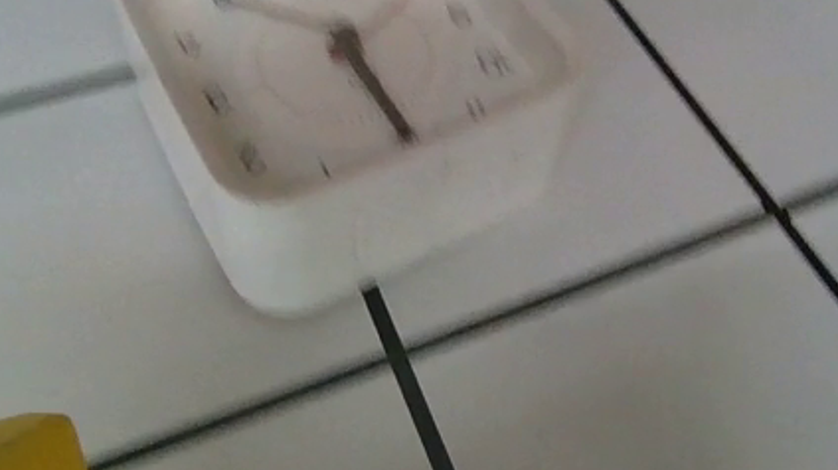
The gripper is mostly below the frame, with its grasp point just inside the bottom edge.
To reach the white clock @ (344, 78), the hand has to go left.
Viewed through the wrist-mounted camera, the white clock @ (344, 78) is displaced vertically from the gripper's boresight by 0.3 inches up.
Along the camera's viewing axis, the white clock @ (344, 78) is 7.2 inches out.
